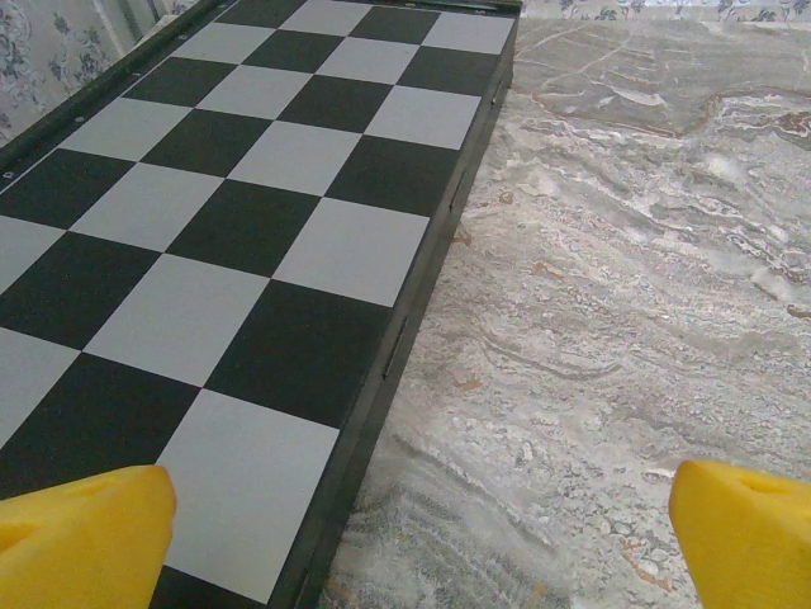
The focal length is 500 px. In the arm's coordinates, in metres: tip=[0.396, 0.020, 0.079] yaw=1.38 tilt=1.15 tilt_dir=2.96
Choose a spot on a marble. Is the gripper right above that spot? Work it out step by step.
Marble: at (615, 333)
Where the gripper would land: (421, 570)
Error right in the picture ≈ 0.074 m
Error up in the picture ≈ 0.081 m
Picture right, in the arm's axes = (cos(yaw), sin(yaw)) = (cos(1.38), sin(1.38)) = (0.190, 0.982)
Picture up, in the arm's axes = (-sin(yaw), cos(yaw)) = (-0.982, 0.190)
Move = error right · picture right + error up · picture up = 0.074 · (0.190, 0.982) + 0.081 · (-0.982, 0.190) = (-0.065, 0.088) m
New position = tip + move = (0.396, 0.020) + (-0.065, 0.088) = (0.331, 0.108) m
Distance to move = √((-0.065)² + 0.088²) = 0.109 m
Lined up (within 0.02 m)? 0.109 ≥ 0.02, so no
